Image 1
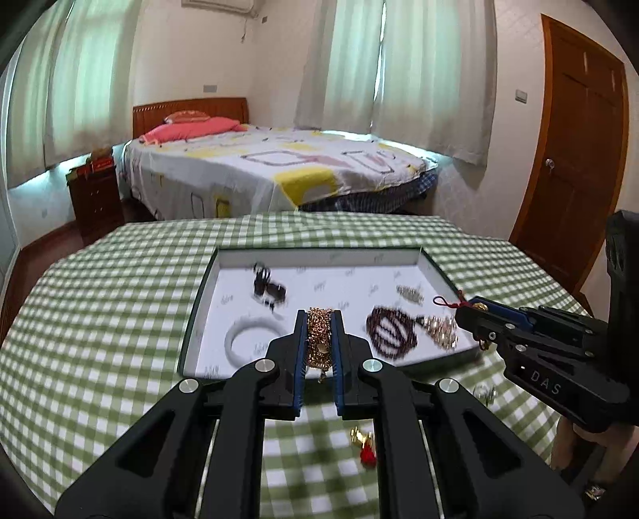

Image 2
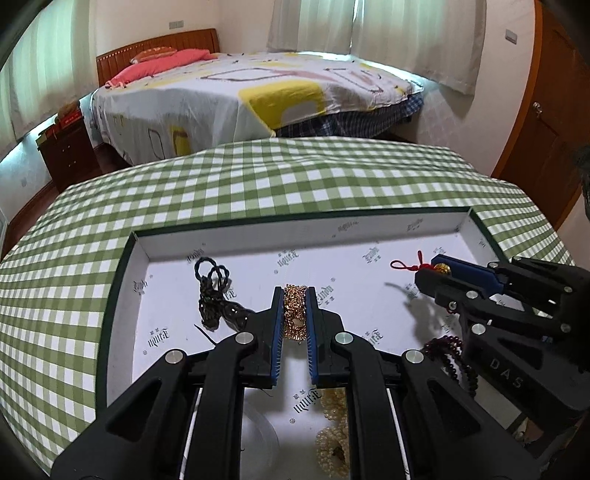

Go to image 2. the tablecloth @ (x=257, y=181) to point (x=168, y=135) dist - 428 mm.
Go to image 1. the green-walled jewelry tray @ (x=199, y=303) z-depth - 253 mm.
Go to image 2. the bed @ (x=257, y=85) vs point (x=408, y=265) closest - Point (x=408, y=265).
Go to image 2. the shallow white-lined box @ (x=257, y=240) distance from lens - 177 mm.
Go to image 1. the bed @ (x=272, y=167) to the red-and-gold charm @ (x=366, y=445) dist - 650 mm.
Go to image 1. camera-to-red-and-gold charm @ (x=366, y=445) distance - 159 mm.
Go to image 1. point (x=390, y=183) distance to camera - 1038 mm.
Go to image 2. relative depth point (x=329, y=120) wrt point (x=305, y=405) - 376 mm.
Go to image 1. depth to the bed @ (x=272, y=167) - 639 mm.
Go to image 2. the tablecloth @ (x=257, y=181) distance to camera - 247 mm.
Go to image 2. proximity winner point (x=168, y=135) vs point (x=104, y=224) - Point (x=104, y=224).
